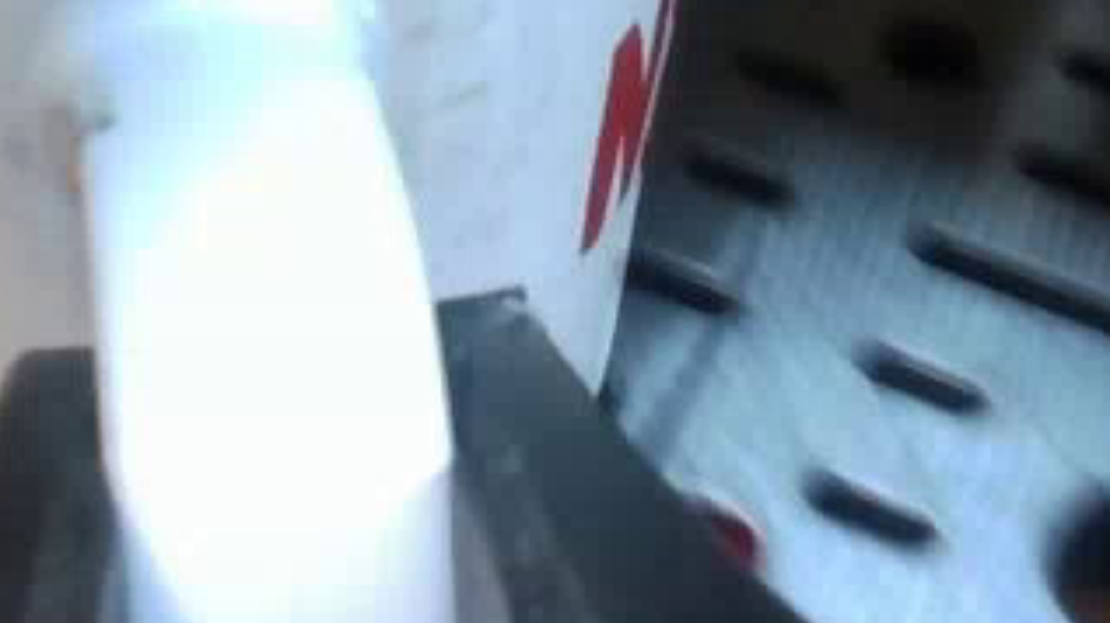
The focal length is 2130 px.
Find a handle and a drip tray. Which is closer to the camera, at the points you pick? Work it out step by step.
Handle: at (271, 404), depth ≈ 8.9 cm
Drip tray: at (971, 327), depth ≈ 20.6 cm
Comparison: 8.9 < 20.6
Closer to the camera: handle
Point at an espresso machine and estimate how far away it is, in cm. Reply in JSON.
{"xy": [933, 495], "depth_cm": 19.3}
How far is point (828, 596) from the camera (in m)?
0.19
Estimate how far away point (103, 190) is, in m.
0.10
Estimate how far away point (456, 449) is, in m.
0.09
